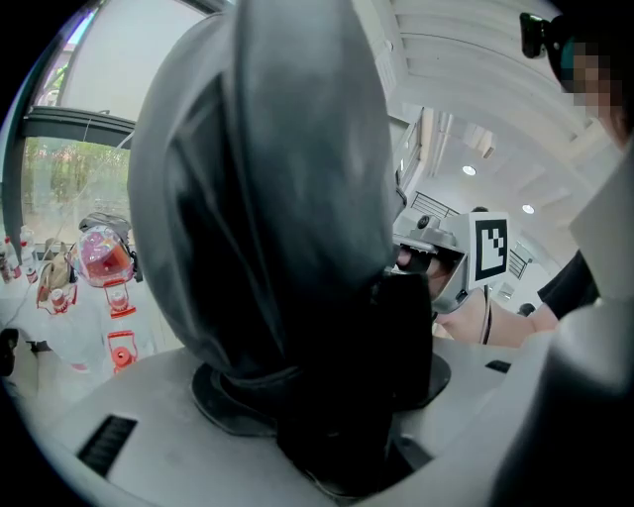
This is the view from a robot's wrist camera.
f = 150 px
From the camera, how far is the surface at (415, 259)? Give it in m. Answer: 0.122m
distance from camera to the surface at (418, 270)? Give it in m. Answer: 0.120m
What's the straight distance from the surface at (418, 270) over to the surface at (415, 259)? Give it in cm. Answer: 1.0cm
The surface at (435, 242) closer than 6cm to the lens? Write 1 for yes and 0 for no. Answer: 0
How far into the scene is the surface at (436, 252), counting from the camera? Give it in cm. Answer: 10.8cm
